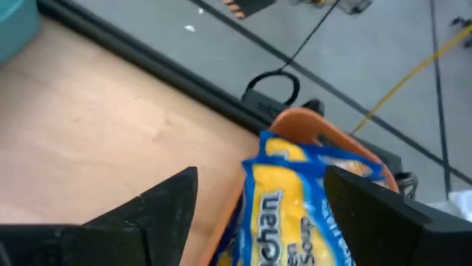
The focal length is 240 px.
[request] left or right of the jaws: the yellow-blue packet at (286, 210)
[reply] right
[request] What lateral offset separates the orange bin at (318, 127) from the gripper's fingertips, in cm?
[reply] 6.3 centimetres right
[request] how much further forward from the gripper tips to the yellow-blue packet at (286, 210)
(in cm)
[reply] roughly 3.0 centimetres
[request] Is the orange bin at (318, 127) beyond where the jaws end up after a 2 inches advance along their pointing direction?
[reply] yes
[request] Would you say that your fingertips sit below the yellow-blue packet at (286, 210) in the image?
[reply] no
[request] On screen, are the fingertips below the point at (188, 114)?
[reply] yes
